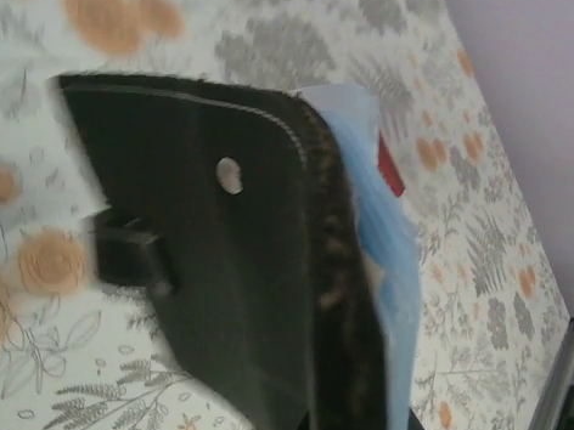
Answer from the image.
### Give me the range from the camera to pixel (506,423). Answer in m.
0.495 m or so.

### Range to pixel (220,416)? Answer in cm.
It's 26.6 cm away.

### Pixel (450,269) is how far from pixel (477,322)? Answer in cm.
It comes to 6.5 cm.

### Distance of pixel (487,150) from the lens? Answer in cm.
Close to 72.6 cm.

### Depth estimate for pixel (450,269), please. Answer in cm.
About 51.4 cm from the camera.

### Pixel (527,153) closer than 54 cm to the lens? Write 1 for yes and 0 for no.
0

